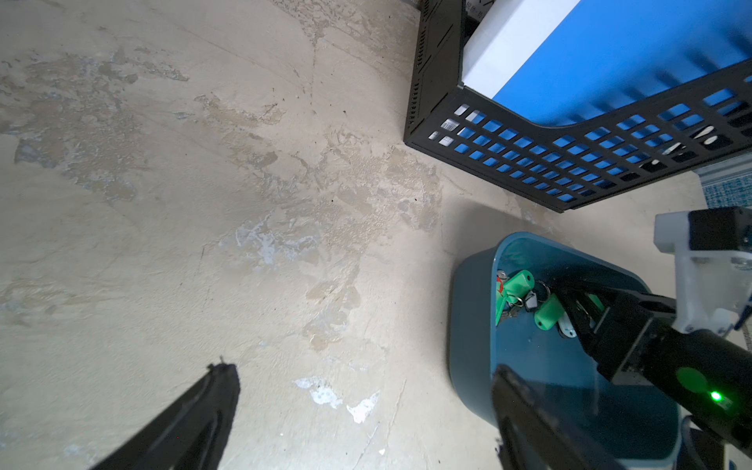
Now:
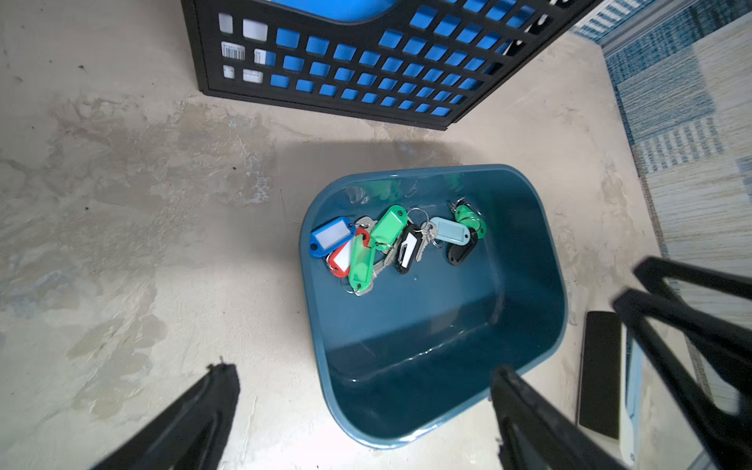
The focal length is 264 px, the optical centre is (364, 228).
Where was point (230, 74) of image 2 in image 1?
[432, 137]
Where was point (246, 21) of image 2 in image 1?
[475, 111]
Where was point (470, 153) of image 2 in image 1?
[579, 238]
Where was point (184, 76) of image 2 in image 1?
[396, 130]
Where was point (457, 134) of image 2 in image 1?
[569, 218]
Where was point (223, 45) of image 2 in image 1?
[447, 120]
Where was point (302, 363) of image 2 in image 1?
[439, 366]
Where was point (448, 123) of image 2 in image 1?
[566, 208]
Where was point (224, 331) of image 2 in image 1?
[393, 317]
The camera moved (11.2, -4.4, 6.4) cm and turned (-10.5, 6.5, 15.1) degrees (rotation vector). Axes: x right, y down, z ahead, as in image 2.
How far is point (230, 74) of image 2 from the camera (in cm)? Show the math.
In image 1: (432, 137)
Lens distortion: small, but non-square pixels can throw off triangulation
Depth by eye: about 19.9 cm
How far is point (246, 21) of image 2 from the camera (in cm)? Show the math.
In image 1: (475, 111)
Lens distortion: small, but non-square pixels can throw off triangulation
Depth by eye: about 16.2 cm
